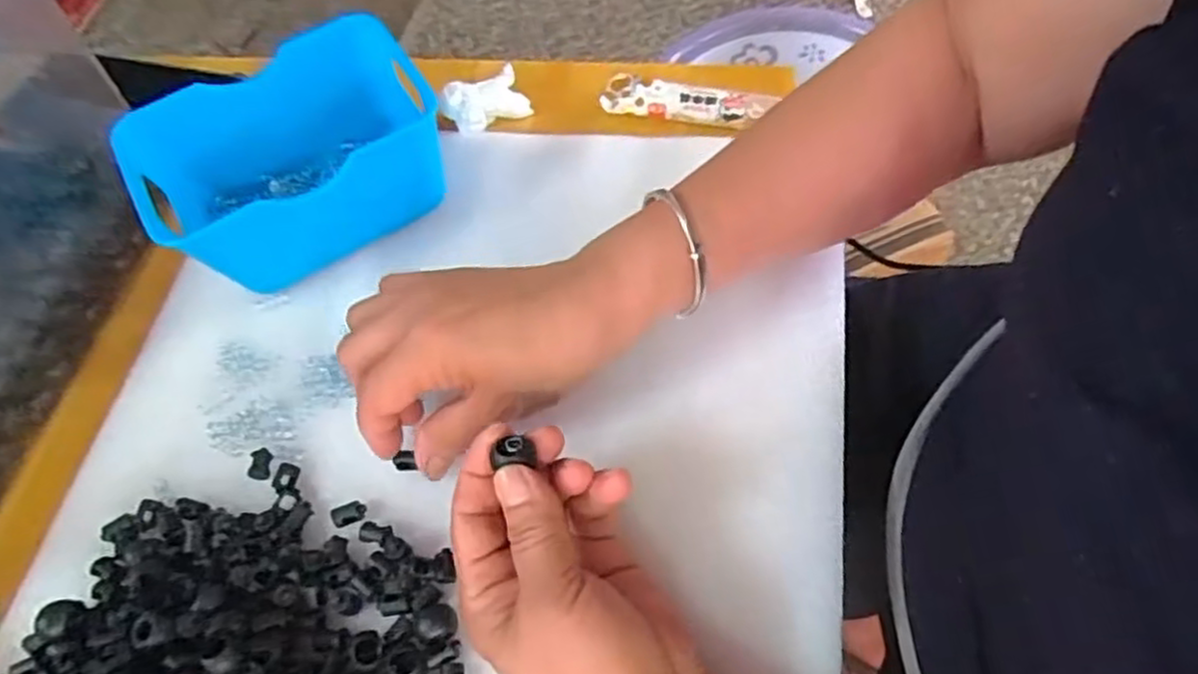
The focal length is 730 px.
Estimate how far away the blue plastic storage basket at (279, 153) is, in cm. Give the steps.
Endpoints: (143, 230), (436, 96)
Real size ≈ 17.5 cm
Size in the image = √((436 − 143)² + (230 − 96)²) = 322 px
Distance = focal length × real size / size in the image = 730 × 17.5 / 322 = 39.7 cm
